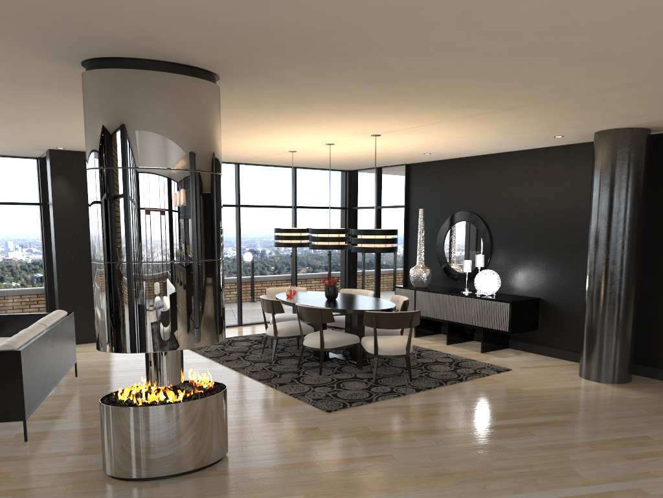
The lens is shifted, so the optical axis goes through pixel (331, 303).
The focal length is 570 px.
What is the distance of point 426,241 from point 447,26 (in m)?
6.46

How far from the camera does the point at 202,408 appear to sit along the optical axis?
399 centimetres

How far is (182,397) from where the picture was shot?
13.0 feet

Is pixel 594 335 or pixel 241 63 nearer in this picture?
pixel 241 63

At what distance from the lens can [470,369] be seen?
6.83m

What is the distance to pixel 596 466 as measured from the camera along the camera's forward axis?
415 centimetres

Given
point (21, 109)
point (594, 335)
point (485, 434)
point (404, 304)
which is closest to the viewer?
point (485, 434)

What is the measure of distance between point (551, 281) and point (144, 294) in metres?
5.60

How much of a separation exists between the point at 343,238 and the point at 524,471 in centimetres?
389

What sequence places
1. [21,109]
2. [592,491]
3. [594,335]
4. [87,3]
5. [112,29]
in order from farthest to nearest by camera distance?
[594,335] > [21,109] > [592,491] > [112,29] > [87,3]

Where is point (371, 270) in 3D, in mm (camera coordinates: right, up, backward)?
(742, 618, -10479)

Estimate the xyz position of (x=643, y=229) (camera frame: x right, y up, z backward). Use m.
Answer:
(3.37, 0.80, -6.18)

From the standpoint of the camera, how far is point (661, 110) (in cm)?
505

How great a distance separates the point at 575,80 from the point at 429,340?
5.08 metres

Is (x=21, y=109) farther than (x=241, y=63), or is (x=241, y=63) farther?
(x=21, y=109)

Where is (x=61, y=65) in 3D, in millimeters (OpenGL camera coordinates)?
(-1730, 1529, -3666)

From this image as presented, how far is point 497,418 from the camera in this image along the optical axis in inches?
203

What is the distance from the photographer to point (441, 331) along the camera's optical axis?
9.16 metres

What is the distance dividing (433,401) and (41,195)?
6.81 m

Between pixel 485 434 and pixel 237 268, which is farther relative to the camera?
pixel 237 268

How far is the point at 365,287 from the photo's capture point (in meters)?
10.7

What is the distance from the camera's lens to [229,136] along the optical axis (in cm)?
662

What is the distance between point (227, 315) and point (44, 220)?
3.18 m
